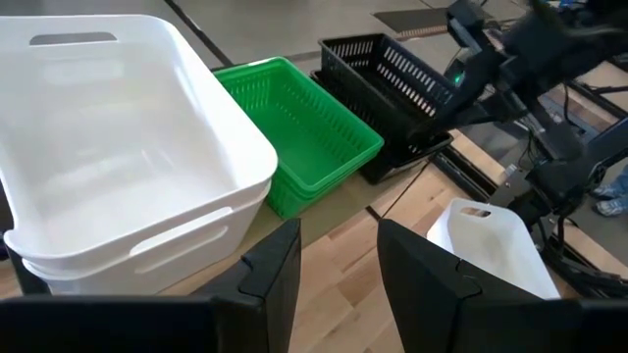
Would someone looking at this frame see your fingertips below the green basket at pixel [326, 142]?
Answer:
yes
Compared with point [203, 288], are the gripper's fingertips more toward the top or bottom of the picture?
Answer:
top
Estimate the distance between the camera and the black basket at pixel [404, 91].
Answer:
43.2 centimeters
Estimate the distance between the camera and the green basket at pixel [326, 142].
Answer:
36.9 centimeters
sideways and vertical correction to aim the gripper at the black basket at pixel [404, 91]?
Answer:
10.9 centimeters to the right; 2.0 centimeters up
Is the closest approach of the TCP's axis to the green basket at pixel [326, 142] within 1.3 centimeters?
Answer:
no
